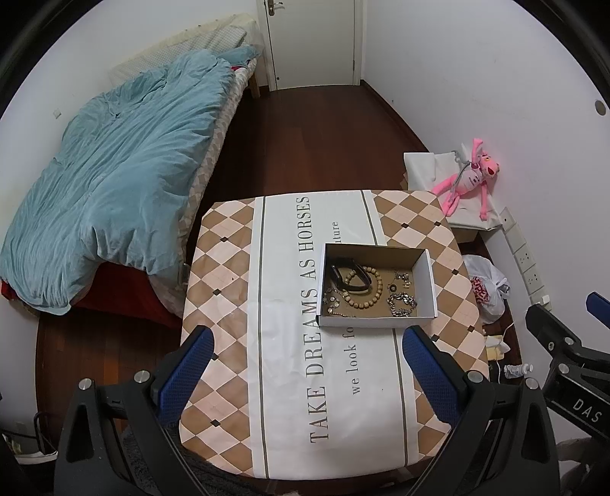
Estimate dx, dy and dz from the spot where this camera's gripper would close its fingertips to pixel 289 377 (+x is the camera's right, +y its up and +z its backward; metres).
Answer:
(-0.028, -0.155, -0.210)

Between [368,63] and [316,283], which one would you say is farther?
[368,63]

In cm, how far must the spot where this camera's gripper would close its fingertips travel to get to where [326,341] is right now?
26.0

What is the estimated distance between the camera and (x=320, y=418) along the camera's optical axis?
30.4 cm

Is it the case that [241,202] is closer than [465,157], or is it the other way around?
[241,202]

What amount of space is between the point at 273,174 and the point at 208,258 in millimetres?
911

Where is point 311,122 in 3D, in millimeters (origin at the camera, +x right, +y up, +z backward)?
(33, 1012, -1520)

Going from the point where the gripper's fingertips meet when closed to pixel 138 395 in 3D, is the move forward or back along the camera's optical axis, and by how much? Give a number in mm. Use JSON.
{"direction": "back", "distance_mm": 77}

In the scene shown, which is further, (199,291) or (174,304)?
(174,304)

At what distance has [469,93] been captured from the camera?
2.116 feet

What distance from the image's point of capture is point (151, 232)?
39.3 cm

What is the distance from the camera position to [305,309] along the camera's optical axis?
0.397 meters

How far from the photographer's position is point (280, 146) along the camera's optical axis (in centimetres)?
137.3

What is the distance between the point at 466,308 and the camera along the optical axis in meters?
0.371

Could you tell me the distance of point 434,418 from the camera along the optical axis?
282mm

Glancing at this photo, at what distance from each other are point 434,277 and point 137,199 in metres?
0.624

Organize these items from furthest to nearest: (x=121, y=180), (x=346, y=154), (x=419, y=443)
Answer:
(x=346, y=154) > (x=121, y=180) > (x=419, y=443)

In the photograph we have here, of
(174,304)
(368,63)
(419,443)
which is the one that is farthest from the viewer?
(368,63)

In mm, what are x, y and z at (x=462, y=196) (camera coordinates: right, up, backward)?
(677, 274, -827)

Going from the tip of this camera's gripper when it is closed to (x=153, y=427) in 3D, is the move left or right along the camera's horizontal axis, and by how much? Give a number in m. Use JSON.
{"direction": "left", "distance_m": 0.043}

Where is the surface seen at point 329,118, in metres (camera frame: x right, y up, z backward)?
(0.172, 1.063, -1.540)

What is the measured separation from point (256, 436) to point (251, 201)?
48.5 centimetres

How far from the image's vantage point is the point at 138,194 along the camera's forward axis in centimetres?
38.7

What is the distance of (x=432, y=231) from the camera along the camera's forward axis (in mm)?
461

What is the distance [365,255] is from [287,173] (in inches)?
38.80

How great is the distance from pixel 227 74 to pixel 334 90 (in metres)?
1.378

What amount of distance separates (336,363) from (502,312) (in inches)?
31.76
